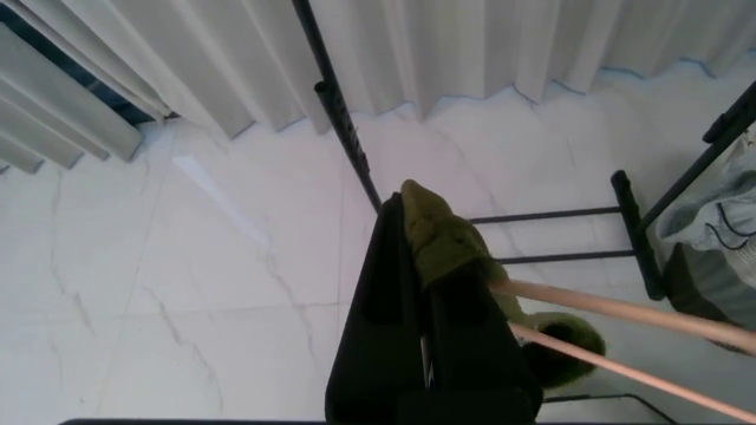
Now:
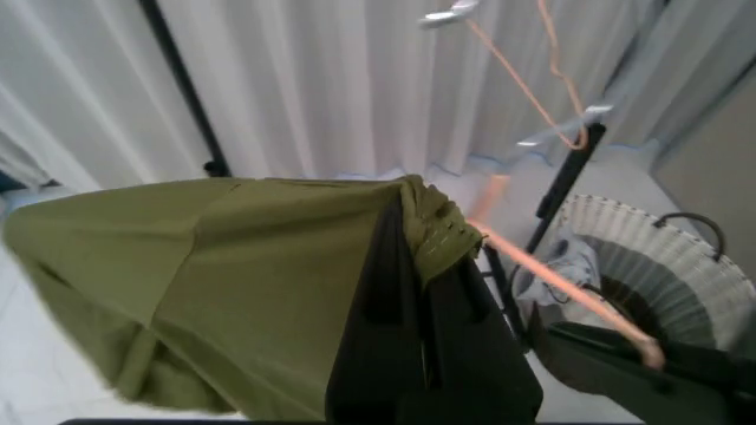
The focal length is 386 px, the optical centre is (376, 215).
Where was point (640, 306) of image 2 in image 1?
out of view
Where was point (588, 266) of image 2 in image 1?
out of view
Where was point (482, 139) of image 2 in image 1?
[620, 48]
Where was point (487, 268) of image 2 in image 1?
[614, 203]
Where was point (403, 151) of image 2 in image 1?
[518, 70]
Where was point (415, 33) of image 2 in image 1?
out of view
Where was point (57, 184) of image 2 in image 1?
[176, 116]
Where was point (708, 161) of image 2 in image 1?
out of view
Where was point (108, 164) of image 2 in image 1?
[217, 94]
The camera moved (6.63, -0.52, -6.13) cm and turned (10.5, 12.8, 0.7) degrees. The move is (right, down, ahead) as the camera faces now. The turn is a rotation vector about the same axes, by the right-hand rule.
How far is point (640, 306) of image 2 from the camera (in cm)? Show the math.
In image 1: out of view, so can't triangulate
Estimated depth ≈ 111.6 cm
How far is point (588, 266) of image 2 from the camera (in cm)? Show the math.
In image 1: out of view, so can't triangulate
Estimated depth ≈ 84.2 cm
